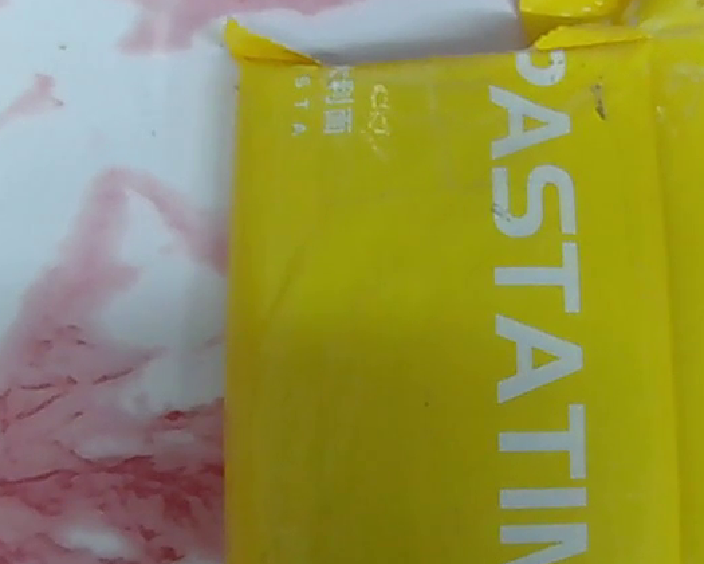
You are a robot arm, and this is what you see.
From where this photo was taken, how far away is the spot at (307,415)? Use inches. Answer in a sentence.
The camera's distance to the spot at (307,415) comes out to 6.2 inches.

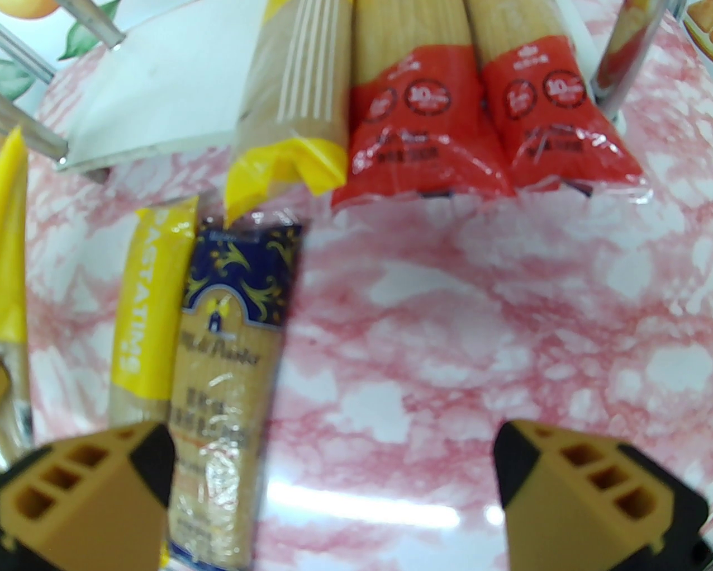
From where this photo was taken, how far away is the spot at (454,368)? Use inches. Answer in a sentence.
The camera's distance to the spot at (454,368) comes out to 8.8 inches.

